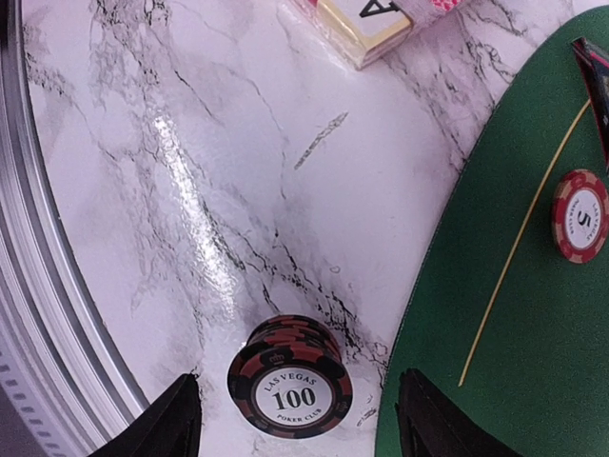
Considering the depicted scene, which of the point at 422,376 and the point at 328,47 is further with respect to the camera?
the point at 328,47

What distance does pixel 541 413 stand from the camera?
0.424ft

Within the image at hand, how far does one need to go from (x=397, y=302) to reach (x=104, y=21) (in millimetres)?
180

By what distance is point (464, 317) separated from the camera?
12.3 cm

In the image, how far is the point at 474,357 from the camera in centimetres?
12.5

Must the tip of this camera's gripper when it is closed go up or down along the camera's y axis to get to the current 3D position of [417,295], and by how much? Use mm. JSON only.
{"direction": "up", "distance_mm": 24}

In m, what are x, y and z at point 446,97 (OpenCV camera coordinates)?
(0.059, -0.051, 0.114)

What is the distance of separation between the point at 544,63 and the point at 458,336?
13.0 cm

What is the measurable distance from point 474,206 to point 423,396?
0.253ft

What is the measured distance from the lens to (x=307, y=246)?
12.3 cm

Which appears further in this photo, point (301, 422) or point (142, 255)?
point (142, 255)

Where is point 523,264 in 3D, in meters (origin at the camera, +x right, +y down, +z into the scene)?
(0.099, 0.017, 0.119)

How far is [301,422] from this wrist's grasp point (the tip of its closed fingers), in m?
0.017

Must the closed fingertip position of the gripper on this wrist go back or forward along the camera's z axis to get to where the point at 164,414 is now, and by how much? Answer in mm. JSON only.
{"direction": "back", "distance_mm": 26}

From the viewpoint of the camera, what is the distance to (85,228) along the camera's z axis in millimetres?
126

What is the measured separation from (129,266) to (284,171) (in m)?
0.077

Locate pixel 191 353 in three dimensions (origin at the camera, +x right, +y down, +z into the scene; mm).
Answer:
(-46, 56, 131)

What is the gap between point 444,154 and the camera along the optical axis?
117 millimetres

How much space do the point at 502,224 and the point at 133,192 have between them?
0.152 metres

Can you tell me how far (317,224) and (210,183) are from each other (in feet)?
0.142

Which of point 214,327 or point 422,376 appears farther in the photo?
point 214,327

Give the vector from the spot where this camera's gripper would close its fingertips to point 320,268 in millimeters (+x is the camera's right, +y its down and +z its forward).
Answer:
(8, -36, 30)

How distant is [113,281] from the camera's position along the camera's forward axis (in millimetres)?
128

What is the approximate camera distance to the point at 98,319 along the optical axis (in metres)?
0.131

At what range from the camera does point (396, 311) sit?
12.5 cm
